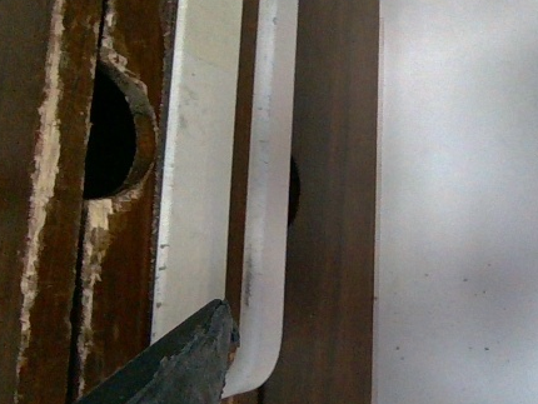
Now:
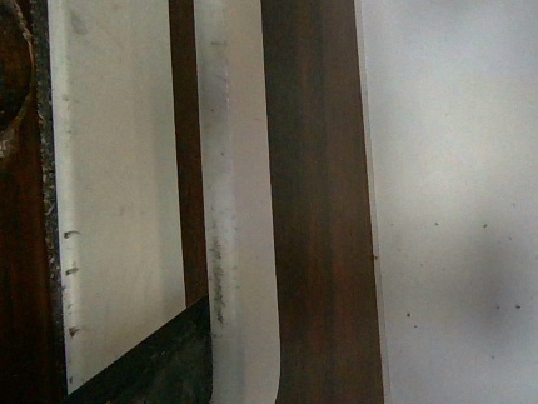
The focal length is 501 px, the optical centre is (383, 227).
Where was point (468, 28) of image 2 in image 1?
[464, 123]
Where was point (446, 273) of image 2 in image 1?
[430, 316]
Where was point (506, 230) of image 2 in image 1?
[481, 285]
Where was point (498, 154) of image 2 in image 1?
[479, 223]
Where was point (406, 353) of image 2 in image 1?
[392, 380]
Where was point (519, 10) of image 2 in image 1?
[504, 114]
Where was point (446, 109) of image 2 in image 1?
[441, 184]
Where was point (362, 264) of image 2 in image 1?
[363, 301]
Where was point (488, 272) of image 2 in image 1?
[464, 318]
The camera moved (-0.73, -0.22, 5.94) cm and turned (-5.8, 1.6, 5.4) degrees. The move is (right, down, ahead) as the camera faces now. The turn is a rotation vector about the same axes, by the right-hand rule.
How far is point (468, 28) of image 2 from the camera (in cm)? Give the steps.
Same point in image 1: (464, 123)
Lens distortion: small
Corrected for the turn = (464, 123) rotated by (5.8, -1.6, -5.4) degrees = (439, 63)
Shift in y = 63 - 28 = 35 px
Pixels from centre = 63 - 227 = -164 px
Depth = (focal length × move down - pixels from centre × move ahead) / shift = (501 × (-0.22) - (-164) × 5.94) / 35 = (-110.22 - (-974.16)) / 35 = 863.94 / 35 = 24.7 cm
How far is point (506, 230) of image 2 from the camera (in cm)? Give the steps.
Same point in image 1: (481, 285)
Lens distortion: small
Corrected for the turn = (481, 285) rotated by (5.8, -1.6, -5.4) degrees = (469, 225)
Shift in x = 469 - 506 = -37 px
Pixels from centre = 469 - 383 = 86 px
Depth = (focal length × move right - pixels from centre × move ahead) / shift = (501 × (-0.73) - 86 × 5.94) / (-37) = (-365.73 - 510.84) / (-37) = -876.57 / (-37) = 23.7 cm
